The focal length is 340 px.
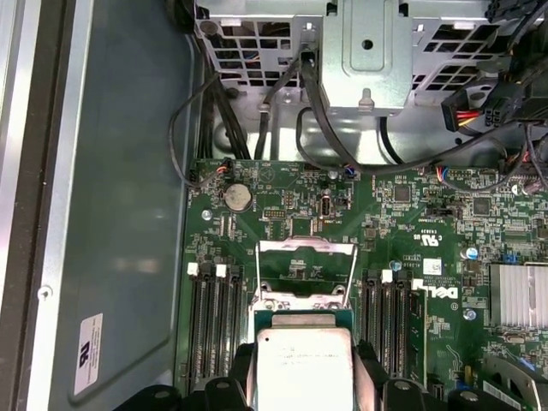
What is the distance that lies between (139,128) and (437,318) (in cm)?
23.5

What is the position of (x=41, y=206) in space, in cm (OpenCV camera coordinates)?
(-7.7, -0.1, 11.1)

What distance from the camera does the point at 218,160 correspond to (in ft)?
0.866

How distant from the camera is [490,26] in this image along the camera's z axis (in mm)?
188

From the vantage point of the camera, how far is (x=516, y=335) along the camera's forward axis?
0.236 metres

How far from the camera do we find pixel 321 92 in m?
0.183

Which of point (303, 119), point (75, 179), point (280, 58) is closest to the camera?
point (75, 179)

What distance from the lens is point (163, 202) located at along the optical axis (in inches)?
8.77

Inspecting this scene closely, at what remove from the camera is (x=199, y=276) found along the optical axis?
0.801 ft

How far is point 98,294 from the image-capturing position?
0.151 meters

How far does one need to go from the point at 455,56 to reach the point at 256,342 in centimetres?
21.4

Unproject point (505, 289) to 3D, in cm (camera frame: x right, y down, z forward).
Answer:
(16.2, 5.5, 23.3)

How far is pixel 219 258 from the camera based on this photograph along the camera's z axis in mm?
254

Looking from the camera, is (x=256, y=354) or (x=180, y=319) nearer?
(x=256, y=354)

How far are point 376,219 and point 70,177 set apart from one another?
202 millimetres

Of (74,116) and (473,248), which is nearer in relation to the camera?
(74,116)

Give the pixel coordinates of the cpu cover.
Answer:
[306, 247]

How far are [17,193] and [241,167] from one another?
165 millimetres
